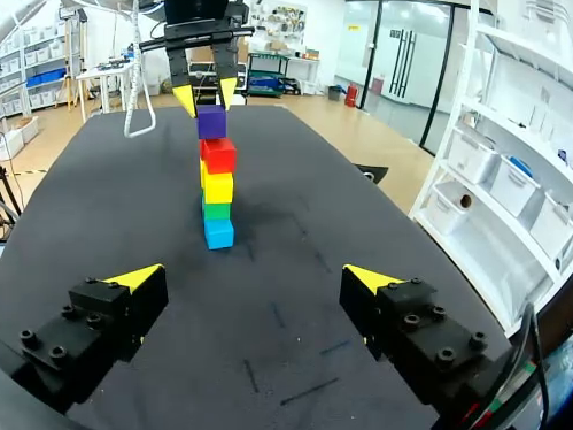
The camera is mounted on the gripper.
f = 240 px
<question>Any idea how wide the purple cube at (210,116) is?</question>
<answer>3.0 centimetres</answer>
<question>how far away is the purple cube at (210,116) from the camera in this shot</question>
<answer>24.5 centimetres</answer>
